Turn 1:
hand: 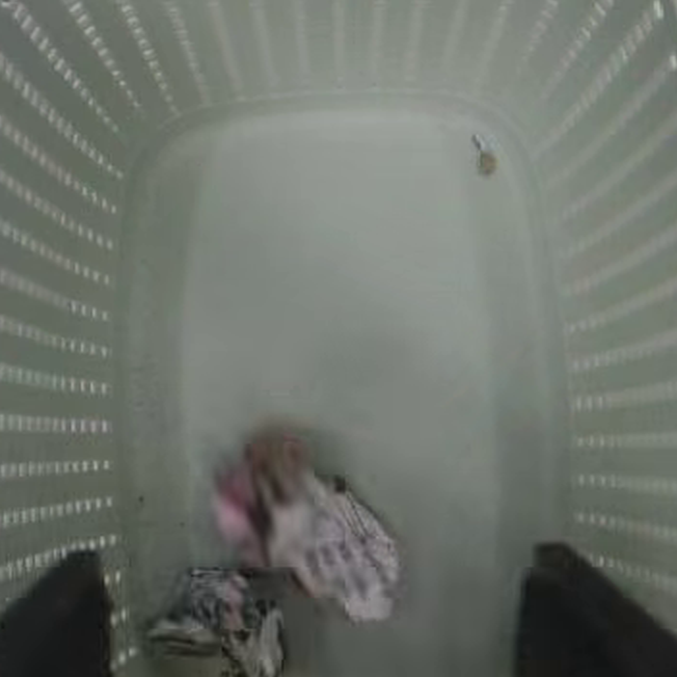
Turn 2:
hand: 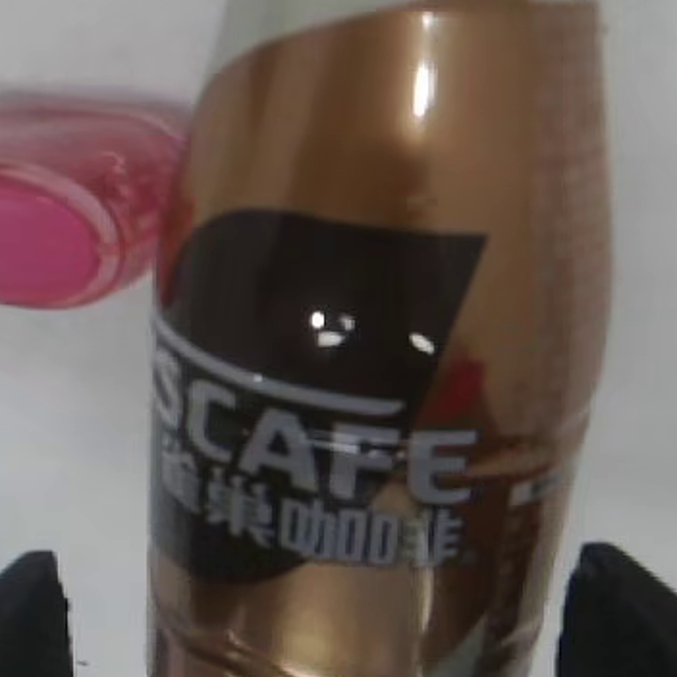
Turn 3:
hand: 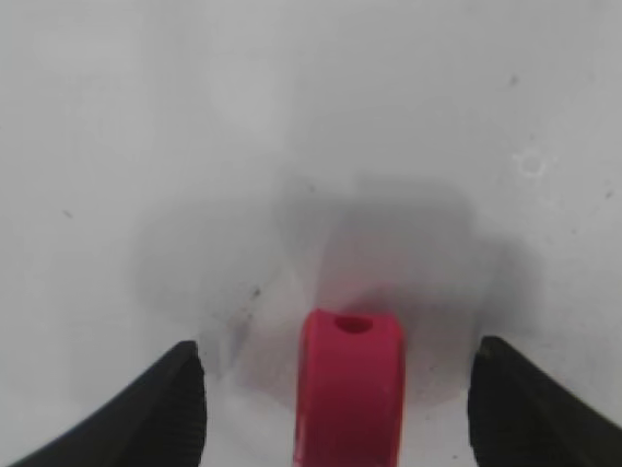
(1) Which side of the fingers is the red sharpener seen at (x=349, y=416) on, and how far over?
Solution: Right: 0.2 cm
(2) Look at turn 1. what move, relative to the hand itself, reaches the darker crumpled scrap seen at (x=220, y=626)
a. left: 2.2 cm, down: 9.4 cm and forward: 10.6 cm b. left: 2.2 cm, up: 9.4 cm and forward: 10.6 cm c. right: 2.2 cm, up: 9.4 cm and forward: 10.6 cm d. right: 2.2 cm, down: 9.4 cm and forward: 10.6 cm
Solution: a
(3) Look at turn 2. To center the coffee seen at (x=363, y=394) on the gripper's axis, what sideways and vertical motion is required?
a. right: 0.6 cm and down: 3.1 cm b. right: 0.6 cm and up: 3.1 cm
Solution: b
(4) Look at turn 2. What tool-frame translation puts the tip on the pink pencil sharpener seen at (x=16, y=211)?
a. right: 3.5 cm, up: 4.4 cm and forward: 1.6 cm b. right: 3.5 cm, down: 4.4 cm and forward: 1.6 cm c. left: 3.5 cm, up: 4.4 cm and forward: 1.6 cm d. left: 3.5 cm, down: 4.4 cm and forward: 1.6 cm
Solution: c
